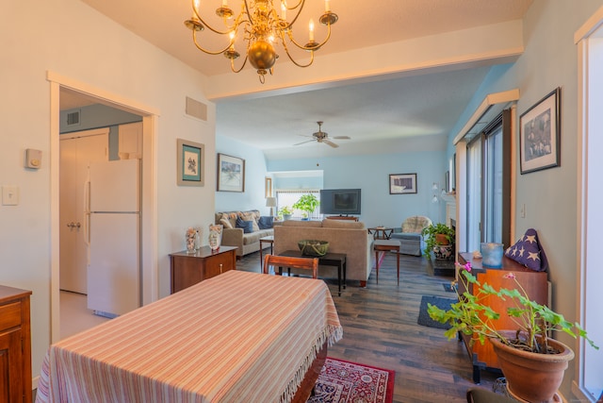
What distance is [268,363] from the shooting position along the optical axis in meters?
0.98

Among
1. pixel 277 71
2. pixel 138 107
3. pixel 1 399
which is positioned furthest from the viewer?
pixel 277 71

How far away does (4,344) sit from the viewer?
1.41 m

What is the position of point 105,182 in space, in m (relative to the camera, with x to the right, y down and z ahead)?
(-2.16, -0.21, 3.09)

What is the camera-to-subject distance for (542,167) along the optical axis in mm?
1926

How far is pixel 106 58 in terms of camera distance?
2395 millimetres

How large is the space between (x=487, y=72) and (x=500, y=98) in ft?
4.15

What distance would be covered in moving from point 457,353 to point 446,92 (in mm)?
3469

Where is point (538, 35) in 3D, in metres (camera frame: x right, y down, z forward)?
(1.73, -1.21, 2.05)

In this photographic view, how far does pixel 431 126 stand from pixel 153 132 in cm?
557

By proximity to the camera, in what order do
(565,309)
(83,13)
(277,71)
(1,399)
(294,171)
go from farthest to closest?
(294,171), (277,71), (83,13), (565,309), (1,399)

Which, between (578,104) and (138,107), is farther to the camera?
(138,107)

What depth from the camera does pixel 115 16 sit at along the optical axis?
237 centimetres

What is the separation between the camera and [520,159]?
7.59 ft

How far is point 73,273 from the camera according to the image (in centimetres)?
382

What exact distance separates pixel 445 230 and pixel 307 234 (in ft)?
8.79

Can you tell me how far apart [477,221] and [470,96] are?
1914 mm

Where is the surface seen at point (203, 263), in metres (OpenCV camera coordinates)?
(-0.97, 0.62, 2.79)

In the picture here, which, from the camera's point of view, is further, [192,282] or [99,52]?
[192,282]

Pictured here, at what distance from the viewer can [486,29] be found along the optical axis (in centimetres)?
245

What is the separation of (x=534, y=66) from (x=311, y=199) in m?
6.93

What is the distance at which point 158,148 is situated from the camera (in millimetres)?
2865

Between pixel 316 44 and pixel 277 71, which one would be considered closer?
pixel 316 44
